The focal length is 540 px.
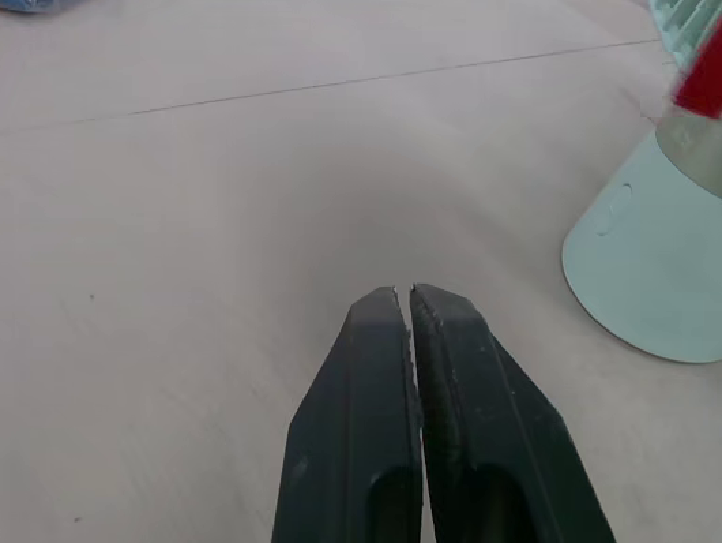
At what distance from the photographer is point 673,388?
0.19 m

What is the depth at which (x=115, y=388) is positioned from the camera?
0.16 metres

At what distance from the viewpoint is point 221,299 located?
0.19 m

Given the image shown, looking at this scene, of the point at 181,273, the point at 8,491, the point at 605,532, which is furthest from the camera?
the point at 181,273

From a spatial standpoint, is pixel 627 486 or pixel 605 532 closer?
pixel 605 532

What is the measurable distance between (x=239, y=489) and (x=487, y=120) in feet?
0.75

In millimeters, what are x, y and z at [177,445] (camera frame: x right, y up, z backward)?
(-52, -49, -152)

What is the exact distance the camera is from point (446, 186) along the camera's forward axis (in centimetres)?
24.8

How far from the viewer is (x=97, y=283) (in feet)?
0.62

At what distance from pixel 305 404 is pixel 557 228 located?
0.19m

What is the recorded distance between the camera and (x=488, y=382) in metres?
0.07

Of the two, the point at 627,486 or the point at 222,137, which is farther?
the point at 222,137

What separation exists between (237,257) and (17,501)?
0.329 feet

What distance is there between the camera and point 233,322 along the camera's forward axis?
0.18 metres

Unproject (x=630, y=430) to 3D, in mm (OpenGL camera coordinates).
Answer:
(88, -52, -171)

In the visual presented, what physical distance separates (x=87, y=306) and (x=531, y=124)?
9.41 inches

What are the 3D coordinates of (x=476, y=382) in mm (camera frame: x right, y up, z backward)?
(14, -14, -66)

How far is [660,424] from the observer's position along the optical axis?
175 mm

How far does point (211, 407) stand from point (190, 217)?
86 millimetres

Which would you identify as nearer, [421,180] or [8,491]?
[8,491]

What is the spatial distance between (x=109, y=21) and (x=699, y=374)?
36.1 cm

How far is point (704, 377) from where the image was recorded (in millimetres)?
192

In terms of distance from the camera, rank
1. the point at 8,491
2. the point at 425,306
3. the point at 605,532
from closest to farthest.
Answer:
1. the point at 605,532
2. the point at 425,306
3. the point at 8,491
